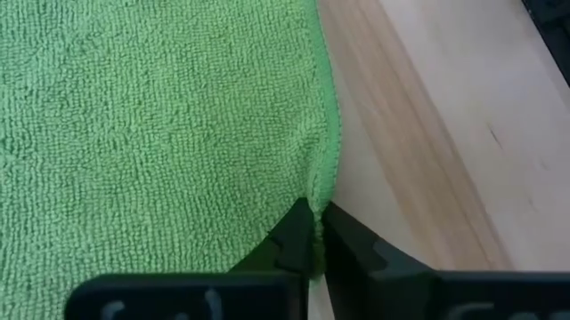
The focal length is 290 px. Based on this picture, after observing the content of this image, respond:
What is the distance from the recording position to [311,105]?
118 millimetres

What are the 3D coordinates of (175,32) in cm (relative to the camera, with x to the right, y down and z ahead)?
(-4.8, -5.5, 12.1)

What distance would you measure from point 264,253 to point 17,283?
0.323 ft

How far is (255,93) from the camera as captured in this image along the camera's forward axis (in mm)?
120

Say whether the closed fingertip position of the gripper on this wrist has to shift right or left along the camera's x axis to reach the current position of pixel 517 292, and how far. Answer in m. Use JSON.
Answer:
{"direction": "right", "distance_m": 0.018}

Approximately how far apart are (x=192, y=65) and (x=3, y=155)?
78 mm

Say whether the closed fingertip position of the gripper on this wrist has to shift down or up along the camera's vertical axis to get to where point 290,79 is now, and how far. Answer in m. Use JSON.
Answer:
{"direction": "up", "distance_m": 0.054}

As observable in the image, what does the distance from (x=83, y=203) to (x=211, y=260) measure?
54mm

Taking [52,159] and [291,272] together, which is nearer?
[291,272]

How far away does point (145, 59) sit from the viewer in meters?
0.118

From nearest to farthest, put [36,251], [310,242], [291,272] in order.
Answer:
[291,272]
[310,242]
[36,251]

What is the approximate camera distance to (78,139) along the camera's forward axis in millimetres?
112

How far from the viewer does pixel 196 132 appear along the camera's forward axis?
4.53 inches

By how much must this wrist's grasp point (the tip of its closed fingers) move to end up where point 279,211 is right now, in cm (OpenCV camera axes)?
(-1.3, 0.0, 0.2)

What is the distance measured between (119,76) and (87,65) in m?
0.014

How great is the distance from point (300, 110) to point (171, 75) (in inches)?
2.17

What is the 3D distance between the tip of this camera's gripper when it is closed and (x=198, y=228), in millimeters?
44

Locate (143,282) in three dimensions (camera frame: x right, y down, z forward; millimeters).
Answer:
(-17, 14, 35)

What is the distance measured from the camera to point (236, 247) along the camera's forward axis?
0.109 metres

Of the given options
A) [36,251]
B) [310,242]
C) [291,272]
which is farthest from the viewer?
[36,251]

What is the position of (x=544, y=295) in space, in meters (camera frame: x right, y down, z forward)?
(0.032, 0.016, 0.035)

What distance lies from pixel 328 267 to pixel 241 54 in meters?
0.091

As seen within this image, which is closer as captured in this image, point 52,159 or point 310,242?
point 310,242

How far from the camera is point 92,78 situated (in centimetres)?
11.6

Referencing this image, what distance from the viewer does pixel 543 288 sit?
0.114ft

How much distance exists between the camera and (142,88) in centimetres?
11.7
